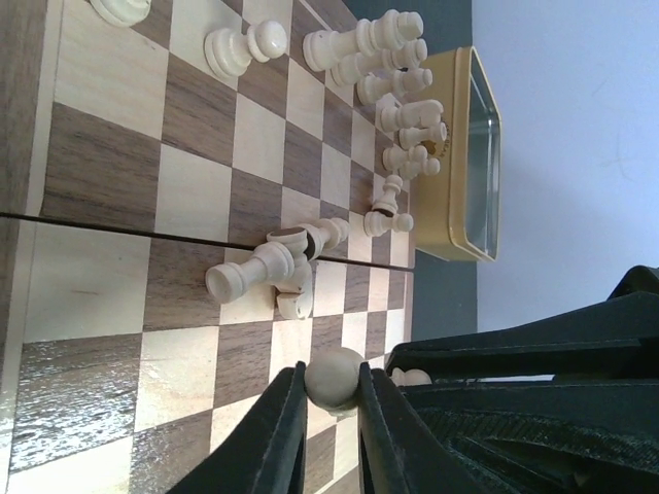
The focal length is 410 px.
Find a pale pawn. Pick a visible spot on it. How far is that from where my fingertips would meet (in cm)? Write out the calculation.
Where the fingertips would meet: pixel (334, 389), depth ≈ 9.6 cm
Pale pawn: pixel (387, 33), depth ≈ 17.0 cm
Forward = object depth − fingertip depth = 17.0 − 9.6 = 7.4 cm
Right of the fingertips ≈ 2.3 cm
Down from the fingertips ≈ -12.5 cm
Straight-line distance = √(forward² + right² + down²) = √(7.4² + 2.3² + (-12.5)²) = 14.7 cm
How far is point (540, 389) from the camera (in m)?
0.094
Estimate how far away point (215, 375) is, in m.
0.144
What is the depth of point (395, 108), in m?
0.265
